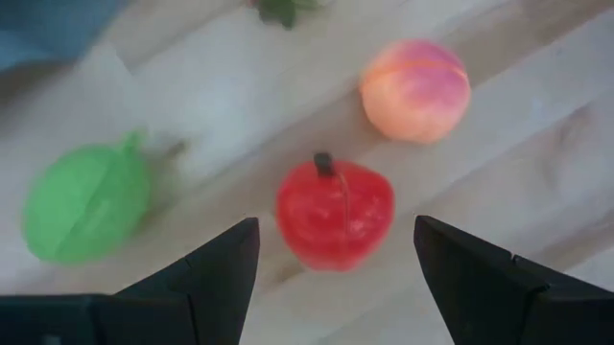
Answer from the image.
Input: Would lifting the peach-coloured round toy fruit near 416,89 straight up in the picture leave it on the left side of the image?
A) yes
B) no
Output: B)
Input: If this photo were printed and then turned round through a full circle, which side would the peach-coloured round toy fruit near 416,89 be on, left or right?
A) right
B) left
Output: A)
